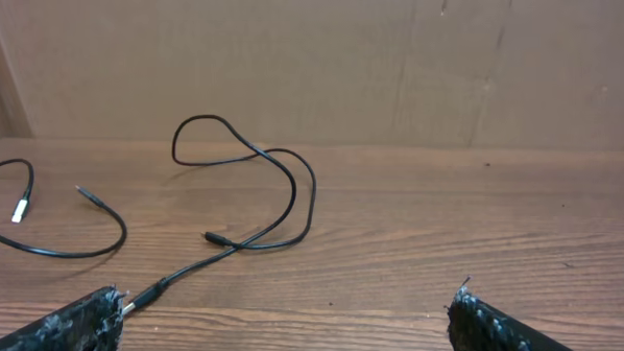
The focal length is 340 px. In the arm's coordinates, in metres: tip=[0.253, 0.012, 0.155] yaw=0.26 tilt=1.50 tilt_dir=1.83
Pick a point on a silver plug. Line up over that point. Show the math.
Silver plug: at (135, 303)
Going straight down, the gripper lands: below the picture
Offset right in the picture ≈ -0.134 m
Offset up in the picture ≈ 0.139 m
Picture right, in the arm's axes = (cos(yaw), sin(yaw)) = (cos(0.26), sin(0.26)) = (0.966, 0.257)
Picture up, in the arm's axes = (-sin(yaw), cos(yaw)) = (-0.257, 0.966)
Move = offset right × picture right + offset up × picture up = -0.134 × (0.966, 0.257) + 0.139 × (-0.257, 0.966) = (-0.165, 0.100) m
Goal = tip + move = (0.253, 0.012) + (-0.165, 0.100) = (0.088, 0.112) m
Distance to move = √((-0.165)² + 0.100²) = 0.193 m
Lined up to begin with (within 0.02 m)? 0.193 ≥ 0.02, so no
